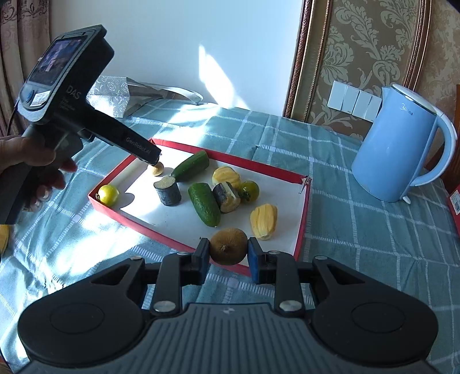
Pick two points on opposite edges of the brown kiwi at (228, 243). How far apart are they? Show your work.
Actual span: about 2.5 cm
Edges: (228, 228), (228, 265)
Span in pixels = 265 - 228 = 37 px
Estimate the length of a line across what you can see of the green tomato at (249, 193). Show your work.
Actual span: about 3.4 cm
Edges: (245, 181), (252, 202)
Span in pixels = sqrt((252 - 245)^2 + (202 - 181)^2) = 22 px
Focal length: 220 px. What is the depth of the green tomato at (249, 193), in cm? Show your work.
Depth = focal length * actual span / span in pixels = 220 * 3.4 / 22 = 34.0 cm
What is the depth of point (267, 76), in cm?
63.8
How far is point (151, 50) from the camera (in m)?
0.67
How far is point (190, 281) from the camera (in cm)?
9.3
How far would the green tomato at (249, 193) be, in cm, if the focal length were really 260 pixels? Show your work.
Depth = focal length * actual span / span in pixels = 260 * 3.4 / 22 = 40.2 cm
